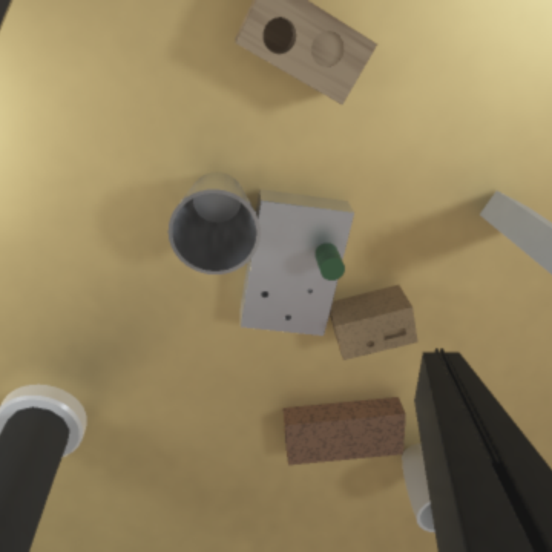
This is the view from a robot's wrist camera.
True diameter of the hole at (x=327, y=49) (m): 0.023 m
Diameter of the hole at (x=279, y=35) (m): 0.023 m
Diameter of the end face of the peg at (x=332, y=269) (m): 0.021 m
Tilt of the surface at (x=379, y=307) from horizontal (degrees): 89 degrees
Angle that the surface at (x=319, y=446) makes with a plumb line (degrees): 90 degrees
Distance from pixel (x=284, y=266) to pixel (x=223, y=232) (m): 0.061 m
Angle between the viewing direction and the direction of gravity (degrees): 27 degrees
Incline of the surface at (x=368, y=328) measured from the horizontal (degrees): 0 degrees
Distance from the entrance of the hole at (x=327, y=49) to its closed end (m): 0.003 m
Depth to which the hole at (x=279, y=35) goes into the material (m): 0.024 m
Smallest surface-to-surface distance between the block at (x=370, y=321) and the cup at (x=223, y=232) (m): 0.120 m
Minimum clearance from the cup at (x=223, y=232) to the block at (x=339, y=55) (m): 0.090 m
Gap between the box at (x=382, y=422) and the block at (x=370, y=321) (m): 0.089 m
